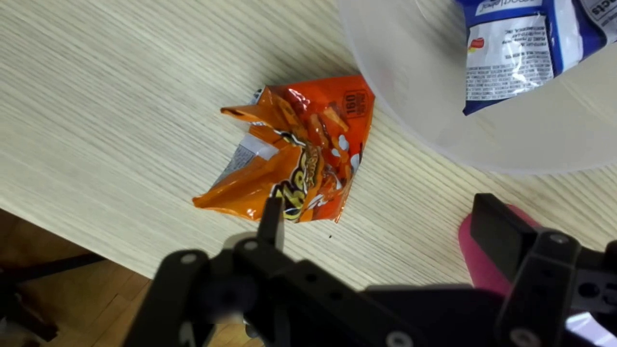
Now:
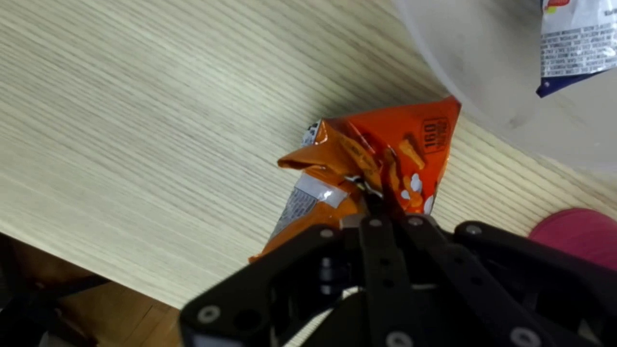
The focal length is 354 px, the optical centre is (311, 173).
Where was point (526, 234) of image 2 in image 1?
[459, 223]
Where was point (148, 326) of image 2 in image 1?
[113, 314]
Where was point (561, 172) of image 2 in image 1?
[486, 172]
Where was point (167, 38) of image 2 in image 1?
[162, 39]
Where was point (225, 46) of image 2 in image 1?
[213, 50]
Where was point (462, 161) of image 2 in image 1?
[408, 159]
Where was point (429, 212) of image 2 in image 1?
moved
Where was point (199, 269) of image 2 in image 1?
[178, 245]
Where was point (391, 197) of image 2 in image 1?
moved
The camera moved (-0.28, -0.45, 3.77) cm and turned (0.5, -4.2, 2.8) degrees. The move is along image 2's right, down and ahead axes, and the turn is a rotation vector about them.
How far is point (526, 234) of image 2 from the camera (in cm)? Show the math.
In image 1: (459, 223)
Lens distortion: small
Corrected for the turn = (459, 223) rotated by (-0.5, 4.2, -2.8) degrees = (493, 220)
Shift in x = 493 - 526 = -33 px
Pixels from centre = 493 - 311 = 182 px
Depth = (focal length · move right - pixels from centre · move ahead) / shift = (354 · (-0.28) - 182 · 3.77) / (-33) = (-99.12 - 686.14) / (-33) = -785.26 / (-33) = 23.8 cm
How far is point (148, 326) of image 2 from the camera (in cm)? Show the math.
In image 1: (113, 314)
Lens distortion: small
Corrected for the turn = (113, 314) rotated by (-0.5, 4.2, -2.8) degrees = (152, 321)
Shift in y = 321 - 326 = -5 px, too small to triangulate
Depth by eye ≈ 137.2 cm
